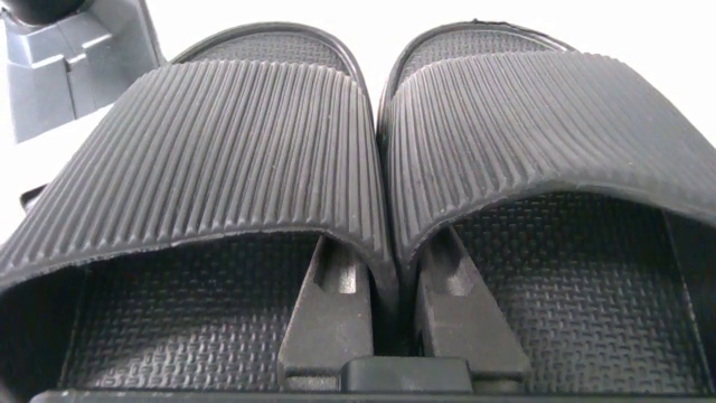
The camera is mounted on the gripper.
depth reading for the spot at <301, 44> (cm): 14
camera depth of the spot at <83, 34> (cm): 33
the spot at <72, 57> distance from viewpoint (cm): 33
3D distance between the spot at <72, 57> and the spot at <418, 58> (cm): 35
distance from the spot at <301, 44> to the spot at <83, 34> (cm): 31
depth to the spot at <82, 48> (cm): 33
the spot at <79, 55> to the spot at <414, 64> straight line (cm): 35
more distant: the spot at <418, 58> or the spot at <79, 55>: spot at <79, 55>
